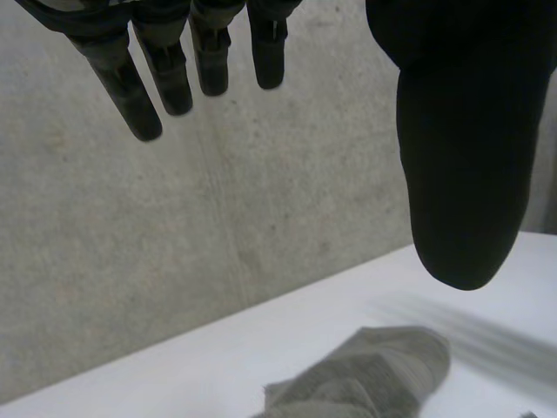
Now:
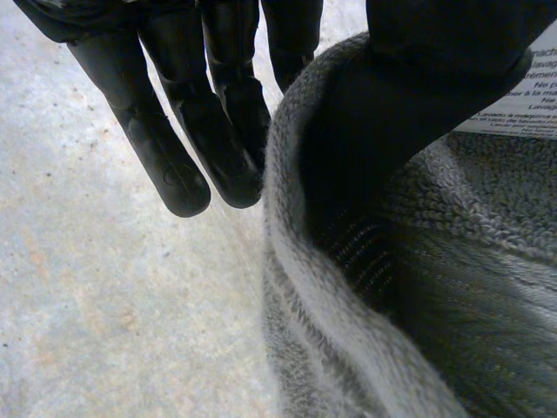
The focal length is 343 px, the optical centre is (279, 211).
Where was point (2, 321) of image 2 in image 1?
out of view
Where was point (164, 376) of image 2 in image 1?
[88, 211]
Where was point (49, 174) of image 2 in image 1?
out of view
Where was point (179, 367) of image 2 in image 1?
[106, 206]
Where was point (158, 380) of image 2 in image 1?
[81, 213]
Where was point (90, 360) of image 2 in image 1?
[4, 172]
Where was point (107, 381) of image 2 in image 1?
[21, 199]
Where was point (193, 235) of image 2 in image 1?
hidden
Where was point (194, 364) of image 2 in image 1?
[123, 207]
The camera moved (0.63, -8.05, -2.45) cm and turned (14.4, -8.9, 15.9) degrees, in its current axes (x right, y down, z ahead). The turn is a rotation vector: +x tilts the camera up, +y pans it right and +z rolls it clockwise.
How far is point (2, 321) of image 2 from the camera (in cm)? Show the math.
Match in image 1: out of view, so can't triangulate
Depth by eye ~ 60.7 cm
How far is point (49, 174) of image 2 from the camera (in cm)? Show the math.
Match in image 1: out of view, so can't triangulate
Depth by eye ~ 68.7 cm
